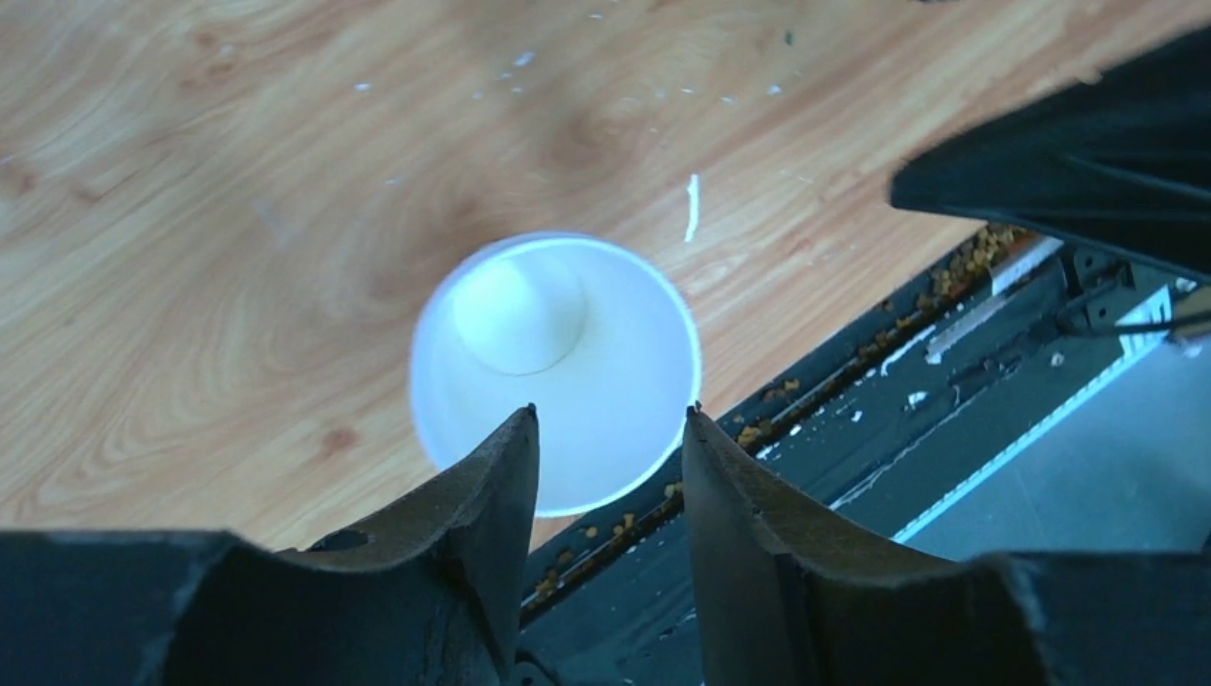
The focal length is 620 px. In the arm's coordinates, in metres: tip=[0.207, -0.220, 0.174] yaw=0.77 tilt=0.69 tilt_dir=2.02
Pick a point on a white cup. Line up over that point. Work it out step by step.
White cup: at (557, 329)
Where the gripper would land: (531, 312)
Gap right in the picture ≈ 0.011 m
Gap up in the picture ≈ -0.008 m
Picture right, in the arm's axes = (cos(yaw), sin(yaw)) = (cos(0.77), sin(0.77)) = (0.718, 0.696)
Picture up, in the arm's axes = (-sin(yaw), cos(yaw)) = (-0.696, 0.718)
Move = gap right × picture right + gap up × picture up = 0.011 × (0.718, 0.696) + (-0.008) × (-0.696, 0.718) = (0.013, 0.002) m
Goal = tip + move = (0.207, -0.220) + (0.013, 0.002) = (0.220, -0.218) m
Length of the move = √(0.013² + 0.002²) = 0.013 m
Lined up to begin with (within 0.02 m)? 0.013 < 0.02, so yes
